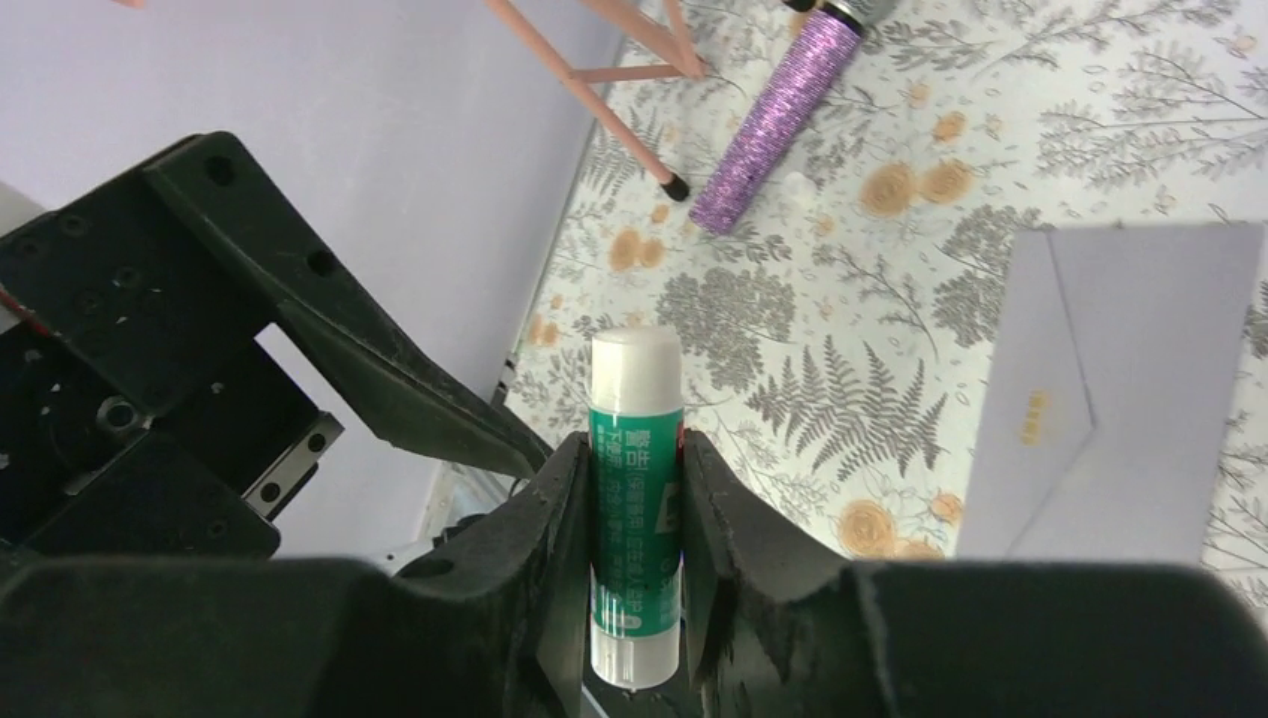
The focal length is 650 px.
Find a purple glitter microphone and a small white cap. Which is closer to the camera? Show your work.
Purple glitter microphone: pixel (830, 38), depth ~ 46.9 cm
Small white cap: pixel (636, 358), depth ~ 12.2 cm
Depths: 12.2 < 46.9
Closer: small white cap
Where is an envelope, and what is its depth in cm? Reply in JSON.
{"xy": [1125, 298], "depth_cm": 34.6}
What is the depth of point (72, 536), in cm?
15.0
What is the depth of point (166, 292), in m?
0.165
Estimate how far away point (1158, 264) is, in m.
0.338
